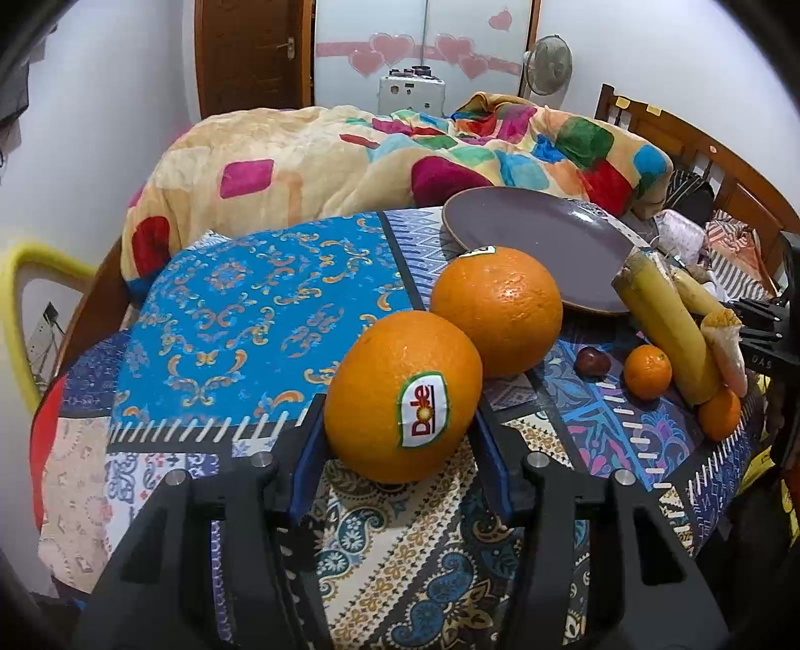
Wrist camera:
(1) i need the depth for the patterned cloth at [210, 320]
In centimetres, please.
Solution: 17.4 centimetres
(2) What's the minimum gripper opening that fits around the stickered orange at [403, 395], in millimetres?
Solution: 45 millimetres
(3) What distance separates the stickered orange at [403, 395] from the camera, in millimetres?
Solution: 85 millimetres
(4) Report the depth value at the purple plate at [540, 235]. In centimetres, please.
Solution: 25.6 centimetres
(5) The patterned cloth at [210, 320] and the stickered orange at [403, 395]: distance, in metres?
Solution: 0.155 metres
